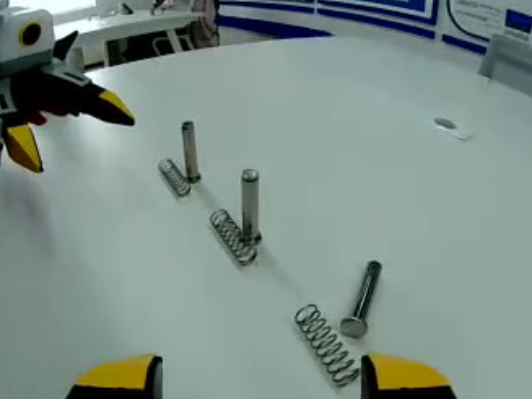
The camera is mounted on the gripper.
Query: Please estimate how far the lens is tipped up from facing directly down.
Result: 55 degrees
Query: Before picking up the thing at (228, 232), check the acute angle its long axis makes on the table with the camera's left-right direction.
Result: 59 degrees
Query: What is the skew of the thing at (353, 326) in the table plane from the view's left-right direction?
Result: 66 degrees
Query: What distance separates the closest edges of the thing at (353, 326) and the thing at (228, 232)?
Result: 3 inches
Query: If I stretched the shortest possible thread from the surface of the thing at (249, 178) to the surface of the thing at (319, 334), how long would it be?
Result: 3 inches
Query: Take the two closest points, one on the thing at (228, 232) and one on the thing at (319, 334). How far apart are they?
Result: 2 inches
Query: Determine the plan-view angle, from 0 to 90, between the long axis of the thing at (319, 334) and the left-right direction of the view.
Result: 65 degrees
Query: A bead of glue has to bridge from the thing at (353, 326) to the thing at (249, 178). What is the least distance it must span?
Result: 3 inches
